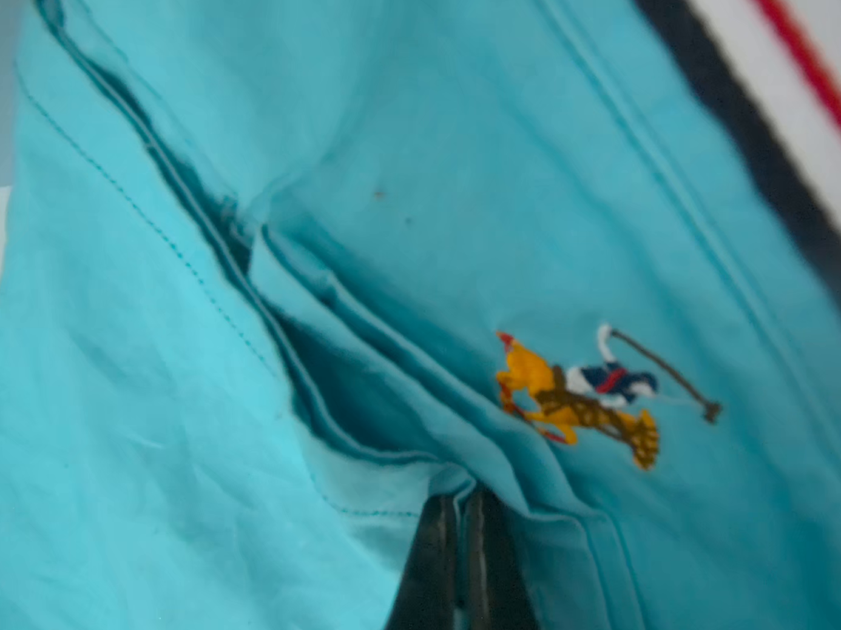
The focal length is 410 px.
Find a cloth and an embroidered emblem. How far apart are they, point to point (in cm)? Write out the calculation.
Cloth: pixel (397, 103), depth ≈ 6.9 cm
Embroidered emblem: pixel (579, 396), depth ≈ 7.9 cm
Offset in the image plane ≈ 5.9 cm
Depth offset = 7.9 − 6.9 = 1.0 cm
Straight-line distance = √(offset in the image plane² + depth offset²) = √(5.9² + 1.0²) = 6.0 cm
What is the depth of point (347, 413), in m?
0.09
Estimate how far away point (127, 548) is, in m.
0.12
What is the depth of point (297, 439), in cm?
9.2
